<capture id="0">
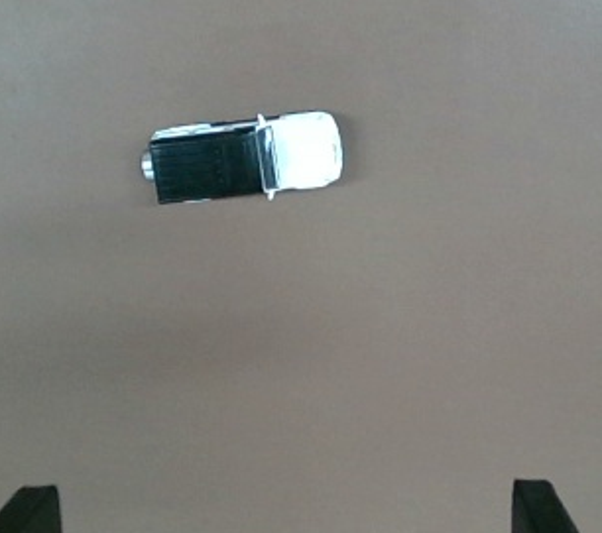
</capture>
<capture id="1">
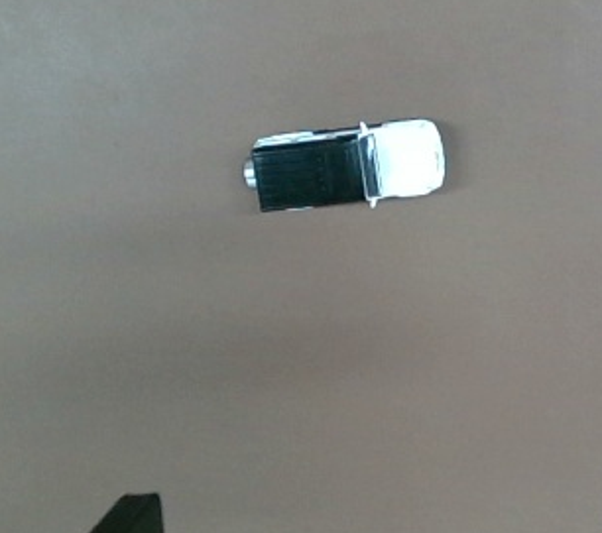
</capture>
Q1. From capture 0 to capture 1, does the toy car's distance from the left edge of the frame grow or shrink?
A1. grow

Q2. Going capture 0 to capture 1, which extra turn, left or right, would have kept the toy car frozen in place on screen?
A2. right

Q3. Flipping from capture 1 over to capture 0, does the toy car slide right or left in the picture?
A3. left

